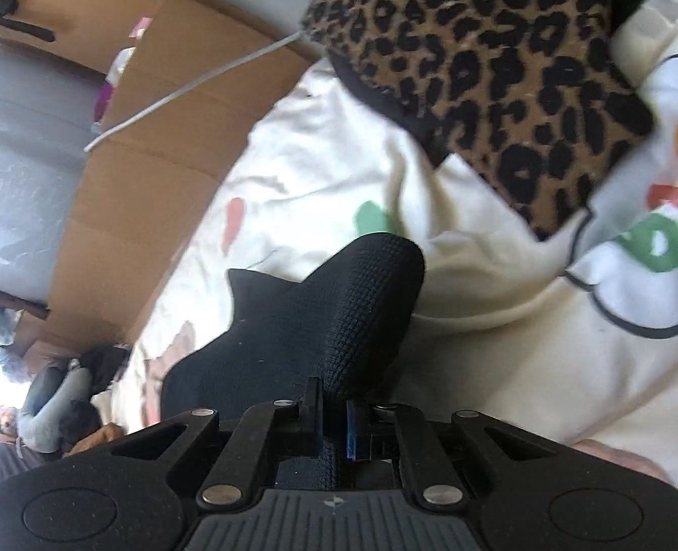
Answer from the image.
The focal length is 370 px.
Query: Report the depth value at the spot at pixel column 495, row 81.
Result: The spot at pixel column 495, row 81 sits about 0.163 meters away.
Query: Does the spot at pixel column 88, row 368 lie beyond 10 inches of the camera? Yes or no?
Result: Yes
